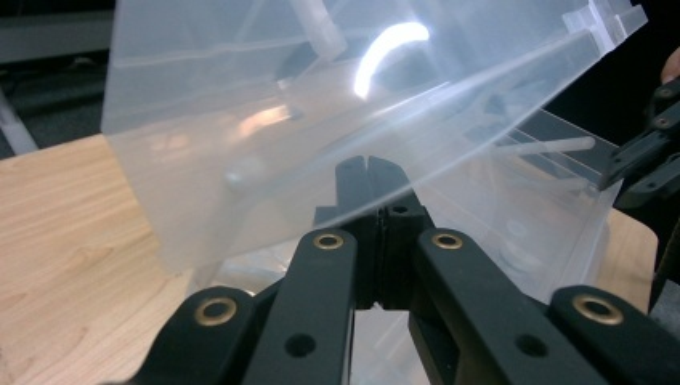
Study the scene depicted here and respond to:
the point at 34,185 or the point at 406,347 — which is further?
the point at 34,185

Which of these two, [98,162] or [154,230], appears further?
[98,162]

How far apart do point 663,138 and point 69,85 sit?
2.114 m

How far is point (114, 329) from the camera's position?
266 millimetres

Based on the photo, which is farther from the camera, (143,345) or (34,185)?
(34,185)

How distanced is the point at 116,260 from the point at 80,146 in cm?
18.5

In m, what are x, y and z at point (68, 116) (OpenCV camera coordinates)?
(-1.164, -0.327, 1.476)

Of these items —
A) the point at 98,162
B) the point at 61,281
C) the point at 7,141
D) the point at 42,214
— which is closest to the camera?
the point at 61,281

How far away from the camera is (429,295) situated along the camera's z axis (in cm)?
7.7

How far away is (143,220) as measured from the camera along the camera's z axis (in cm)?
34.6

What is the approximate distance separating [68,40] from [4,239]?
1.464 m

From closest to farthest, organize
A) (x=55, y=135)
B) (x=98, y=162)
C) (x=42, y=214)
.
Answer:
(x=42, y=214)
(x=98, y=162)
(x=55, y=135)

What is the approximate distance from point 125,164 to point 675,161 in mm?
448

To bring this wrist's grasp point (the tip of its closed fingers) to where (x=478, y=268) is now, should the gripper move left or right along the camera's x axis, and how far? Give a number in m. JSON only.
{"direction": "right", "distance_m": 0.023}

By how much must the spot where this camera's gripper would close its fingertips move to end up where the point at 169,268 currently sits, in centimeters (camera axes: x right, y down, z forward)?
(-15.6, 7.2, 19.9)

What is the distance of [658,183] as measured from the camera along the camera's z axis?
7.95 inches

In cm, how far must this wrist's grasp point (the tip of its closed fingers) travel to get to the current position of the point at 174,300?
25.2

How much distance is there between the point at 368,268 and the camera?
0.088 metres

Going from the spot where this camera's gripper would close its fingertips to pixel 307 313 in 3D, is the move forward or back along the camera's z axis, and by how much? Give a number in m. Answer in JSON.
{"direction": "back", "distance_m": 0.050}

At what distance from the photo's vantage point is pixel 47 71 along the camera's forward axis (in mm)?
1685

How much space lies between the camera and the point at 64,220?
0.330 metres

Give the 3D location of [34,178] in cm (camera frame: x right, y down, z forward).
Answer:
(-32.0, -1.4, 36.1)

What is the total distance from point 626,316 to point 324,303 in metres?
0.050

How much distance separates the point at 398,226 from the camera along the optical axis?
0.086 meters

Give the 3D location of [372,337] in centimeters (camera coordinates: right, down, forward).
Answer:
(2.8, 12.3, 29.4)

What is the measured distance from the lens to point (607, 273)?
1.336 feet

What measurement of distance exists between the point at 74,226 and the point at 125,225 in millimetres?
44
